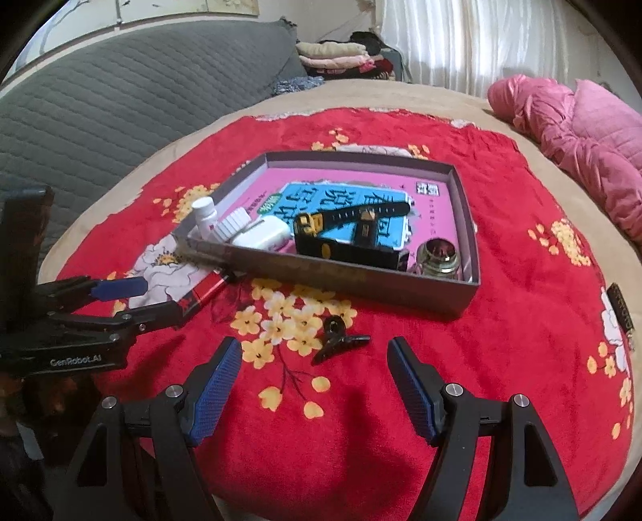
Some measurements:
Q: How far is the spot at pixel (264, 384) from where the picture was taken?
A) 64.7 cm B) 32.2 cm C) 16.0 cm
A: C
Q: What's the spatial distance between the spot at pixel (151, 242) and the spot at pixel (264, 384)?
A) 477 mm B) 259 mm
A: B
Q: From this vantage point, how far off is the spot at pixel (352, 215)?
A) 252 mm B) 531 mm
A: A
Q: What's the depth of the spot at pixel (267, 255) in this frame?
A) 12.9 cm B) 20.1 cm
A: B
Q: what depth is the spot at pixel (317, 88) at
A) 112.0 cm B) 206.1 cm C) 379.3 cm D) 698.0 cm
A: A
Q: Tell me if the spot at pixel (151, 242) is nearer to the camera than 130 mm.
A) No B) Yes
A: A
